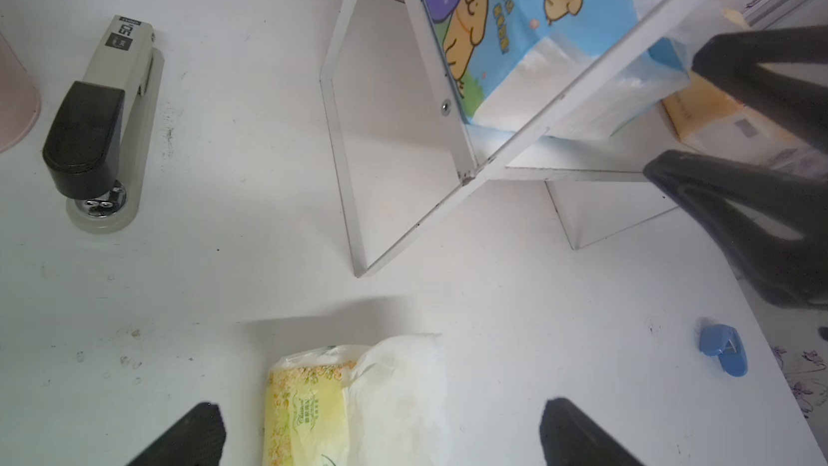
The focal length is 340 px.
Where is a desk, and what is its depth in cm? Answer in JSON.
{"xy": [223, 267], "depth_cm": 24.3}
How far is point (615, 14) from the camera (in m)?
0.13
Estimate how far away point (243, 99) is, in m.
0.30
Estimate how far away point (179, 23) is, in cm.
30.6
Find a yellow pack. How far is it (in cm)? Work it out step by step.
Location: (311, 423)
Opposite edges: (263, 432), (348, 441)
Apparent size = sqrt((348 - 263)^2 + (441 - 432)^2) = 85 px
Real size ≈ 4.8 cm
Distance from the camera = focal length * real size / apparent size = 340 * 4.8 / 85 = 19.2 cm
